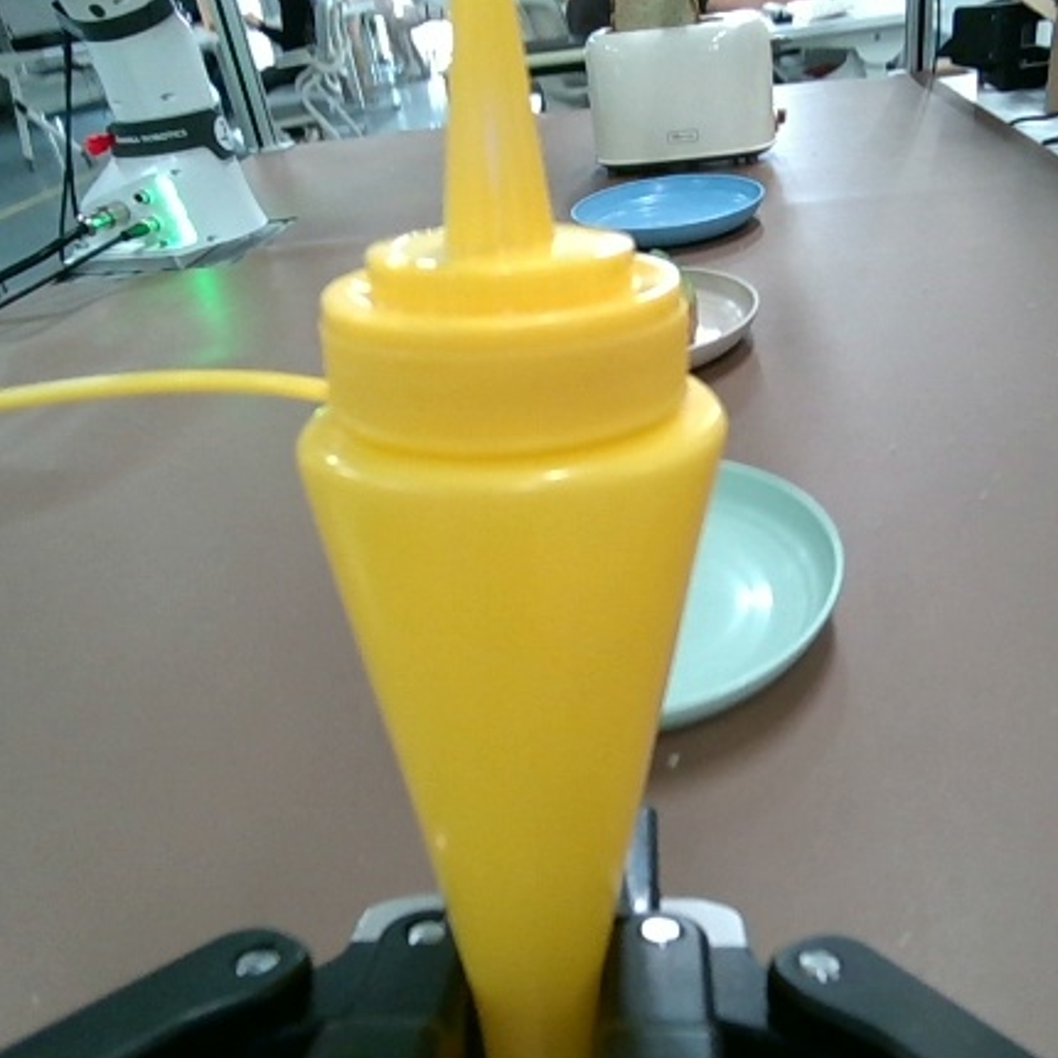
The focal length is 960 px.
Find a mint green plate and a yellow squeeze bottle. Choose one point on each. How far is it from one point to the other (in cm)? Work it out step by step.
Mint green plate: at (768, 557), depth ≈ 44.9 cm
Yellow squeeze bottle: at (513, 451), depth ≈ 8.2 cm
Gap across the image ≈ 7.7 cm
Depth gap = 44.9 - 8.2 = 36.7 cm
Distance = sqrt(gap across the image^2 + depth gap^2) = sqrt(7.7^2 + 36.7^2) = 37.5 cm
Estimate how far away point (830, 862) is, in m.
0.315
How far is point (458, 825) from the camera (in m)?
0.098
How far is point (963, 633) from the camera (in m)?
0.404
